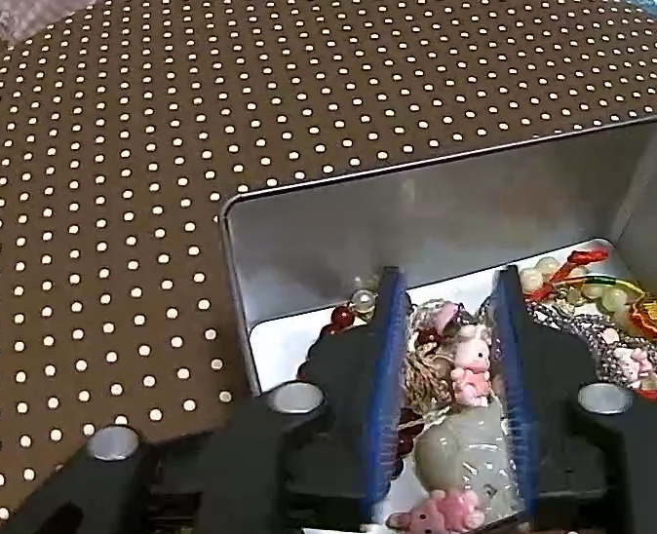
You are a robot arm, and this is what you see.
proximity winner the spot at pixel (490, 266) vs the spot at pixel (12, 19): the spot at pixel (490, 266)
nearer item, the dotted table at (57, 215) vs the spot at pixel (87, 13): the dotted table at (57, 215)
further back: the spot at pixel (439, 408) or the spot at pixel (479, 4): the spot at pixel (479, 4)
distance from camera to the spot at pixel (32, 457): 0.172 m
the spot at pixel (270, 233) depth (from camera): 0.161 m
